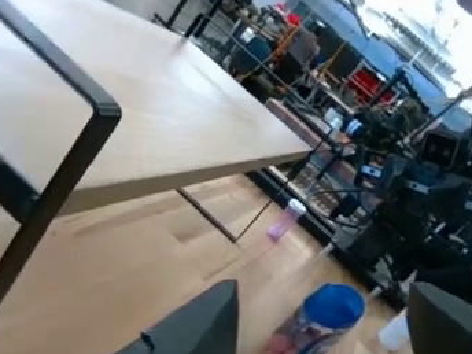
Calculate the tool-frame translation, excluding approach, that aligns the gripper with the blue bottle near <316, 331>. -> right: 0.4 in and down: 6.1 in
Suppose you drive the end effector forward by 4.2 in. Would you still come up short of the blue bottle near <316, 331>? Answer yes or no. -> yes
